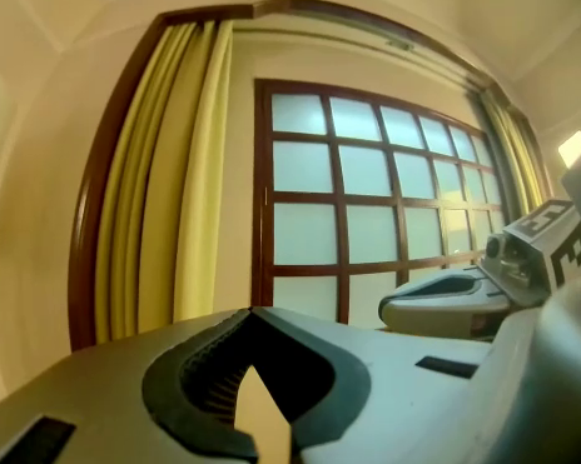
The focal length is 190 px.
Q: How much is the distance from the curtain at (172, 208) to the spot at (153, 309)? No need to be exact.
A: ~21 cm
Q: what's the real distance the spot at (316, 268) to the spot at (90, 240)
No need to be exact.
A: ~66 cm
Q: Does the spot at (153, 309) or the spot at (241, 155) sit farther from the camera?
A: The spot at (241, 155)
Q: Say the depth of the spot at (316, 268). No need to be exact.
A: ~67 cm
